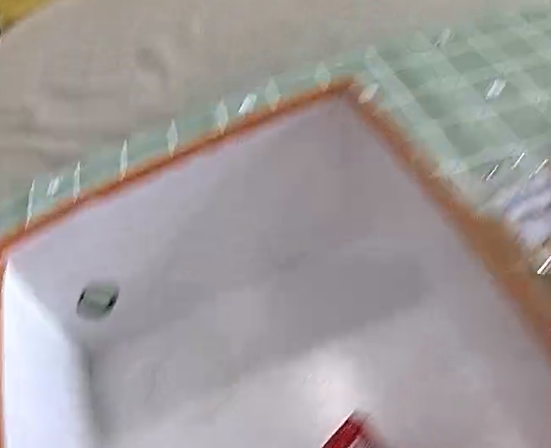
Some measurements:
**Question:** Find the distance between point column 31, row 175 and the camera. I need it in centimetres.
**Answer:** about 59.8 centimetres

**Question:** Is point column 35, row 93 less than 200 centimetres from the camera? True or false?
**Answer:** true

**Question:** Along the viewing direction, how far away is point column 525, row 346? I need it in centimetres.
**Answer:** about 22.2 centimetres

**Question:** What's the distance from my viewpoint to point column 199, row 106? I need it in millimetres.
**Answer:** about 581 millimetres

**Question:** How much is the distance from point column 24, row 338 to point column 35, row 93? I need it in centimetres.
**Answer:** about 47.7 centimetres

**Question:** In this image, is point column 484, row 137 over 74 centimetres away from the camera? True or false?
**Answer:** false

